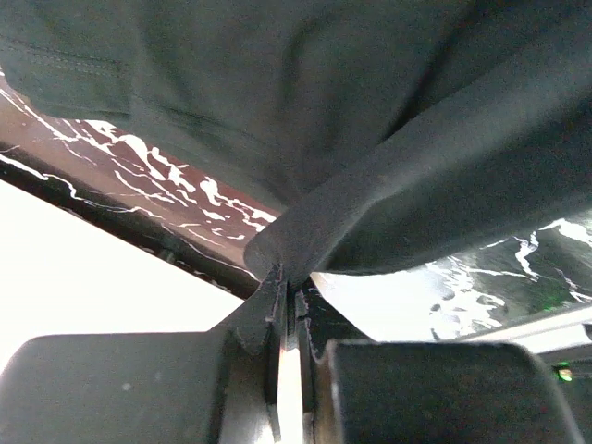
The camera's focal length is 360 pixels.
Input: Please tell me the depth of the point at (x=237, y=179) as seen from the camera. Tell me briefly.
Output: Looks like 0.206 metres.
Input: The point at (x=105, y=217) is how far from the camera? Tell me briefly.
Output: I'd say 0.276 metres.
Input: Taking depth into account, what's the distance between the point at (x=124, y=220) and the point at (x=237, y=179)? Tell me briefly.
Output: The distance is about 0.122 metres.
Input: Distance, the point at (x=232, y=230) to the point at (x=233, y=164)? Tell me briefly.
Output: Best guess: 0.072 metres.
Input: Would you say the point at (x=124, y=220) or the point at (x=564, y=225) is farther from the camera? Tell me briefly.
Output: My answer is the point at (x=124, y=220).
